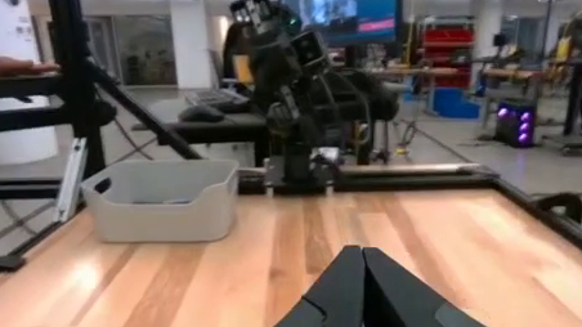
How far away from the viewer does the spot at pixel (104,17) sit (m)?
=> 4.79 m
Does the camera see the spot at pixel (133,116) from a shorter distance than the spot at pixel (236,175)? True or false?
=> False
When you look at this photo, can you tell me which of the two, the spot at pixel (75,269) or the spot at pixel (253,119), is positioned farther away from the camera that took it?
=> The spot at pixel (253,119)
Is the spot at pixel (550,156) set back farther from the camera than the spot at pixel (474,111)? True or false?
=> False
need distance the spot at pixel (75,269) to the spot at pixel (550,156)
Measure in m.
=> 4.88 m
